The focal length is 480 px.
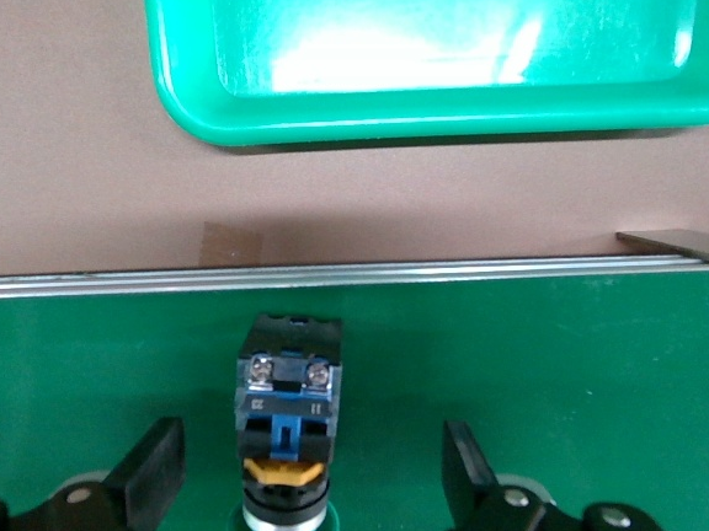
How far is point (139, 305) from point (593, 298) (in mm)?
158

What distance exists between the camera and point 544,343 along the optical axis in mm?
169

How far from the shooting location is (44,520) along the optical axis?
10.1 cm

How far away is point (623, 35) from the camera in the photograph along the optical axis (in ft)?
0.69

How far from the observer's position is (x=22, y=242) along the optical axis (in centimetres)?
23.0

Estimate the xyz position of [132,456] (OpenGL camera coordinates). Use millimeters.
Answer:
(-59, -51, -125)

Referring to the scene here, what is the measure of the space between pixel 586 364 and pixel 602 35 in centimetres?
14.5

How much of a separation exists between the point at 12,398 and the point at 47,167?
11.0 centimetres

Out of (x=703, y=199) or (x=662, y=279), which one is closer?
(x=662, y=279)

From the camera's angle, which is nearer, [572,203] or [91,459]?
[91,459]

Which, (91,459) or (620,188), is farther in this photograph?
(620,188)

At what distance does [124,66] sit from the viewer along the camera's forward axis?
0.21 meters

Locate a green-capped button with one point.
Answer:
(288,439)

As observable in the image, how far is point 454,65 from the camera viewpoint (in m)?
0.21

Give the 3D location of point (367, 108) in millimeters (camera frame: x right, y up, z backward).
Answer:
(5, 67, -202)

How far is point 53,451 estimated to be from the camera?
0.577 ft

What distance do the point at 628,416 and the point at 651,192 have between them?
11.1 cm

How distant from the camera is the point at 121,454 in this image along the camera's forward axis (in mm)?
176
